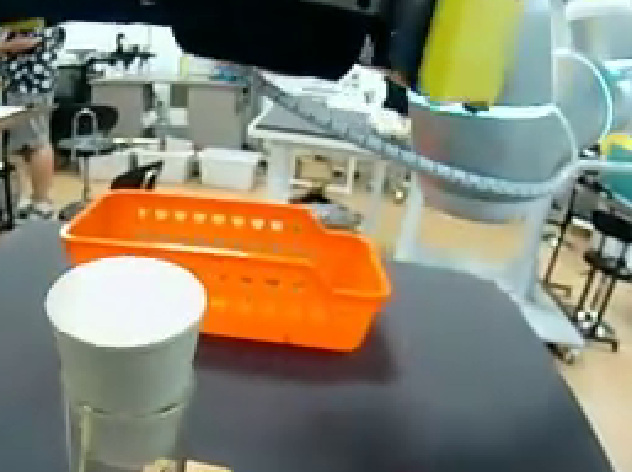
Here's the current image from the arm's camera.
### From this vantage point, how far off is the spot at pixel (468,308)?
Approximately 62.2 cm.

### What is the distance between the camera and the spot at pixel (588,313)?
Its depth is about 263.8 cm.

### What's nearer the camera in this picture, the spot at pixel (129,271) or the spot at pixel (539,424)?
It looks like the spot at pixel (129,271) is nearer.

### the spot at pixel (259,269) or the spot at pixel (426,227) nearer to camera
The spot at pixel (259,269) is the nearer one.

